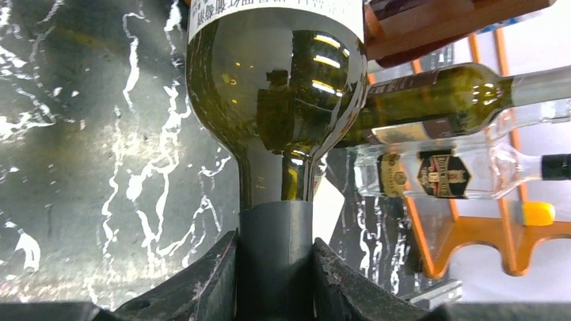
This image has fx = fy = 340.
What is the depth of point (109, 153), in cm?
28.0
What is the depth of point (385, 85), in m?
0.388
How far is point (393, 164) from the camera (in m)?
0.481
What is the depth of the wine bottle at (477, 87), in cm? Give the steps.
Actual span ~ 6.4 cm
Edge pixels: (474, 63), (482, 128)
Span in pixels = sqrt((482 - 474)**2 + (128 - 63)**2) = 65 px
Depth = focal length * actual span / span in pixels = 340 * 6.4 / 65 = 33.5 cm
